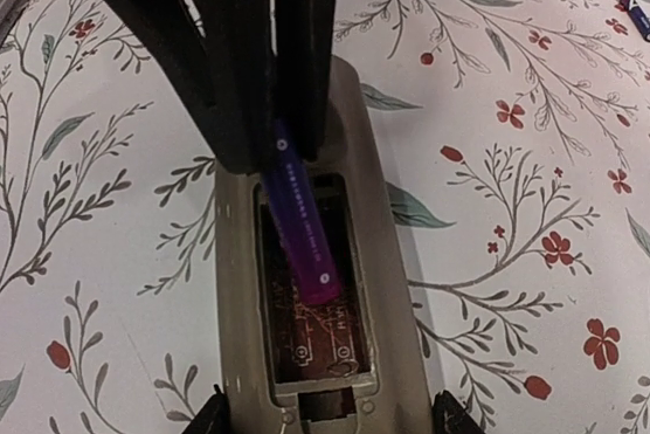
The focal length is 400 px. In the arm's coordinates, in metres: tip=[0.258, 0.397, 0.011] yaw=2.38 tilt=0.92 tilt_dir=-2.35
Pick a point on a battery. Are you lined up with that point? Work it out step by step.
Battery: at (645, 28)
Going straight down, the gripper lands at: (331, 412)
Offset right in the image ≈ 0.203 m
Offset up in the image ≈ 0.181 m
Image right, in the arm's axes = (cos(yaw), sin(yaw)) = (cos(2.38), sin(2.38)) = (-0.724, 0.690)
Image up, in the arm's axes = (-sin(yaw), cos(yaw)) = (-0.690, -0.724)
Move = offset right × image right + offset up × image up = 0.203 × (-0.724, 0.690) + 0.181 × (-0.690, -0.724) = (-0.272, 0.009) m
Target = tip + move = (0.258, 0.397) + (-0.272, 0.009) = (-0.014, 0.406) m
Length of the move = √((-0.272)² + 0.009²) = 0.272 m
Lined up (within 0.02 m)? 0.272 ≥ 0.02, so no
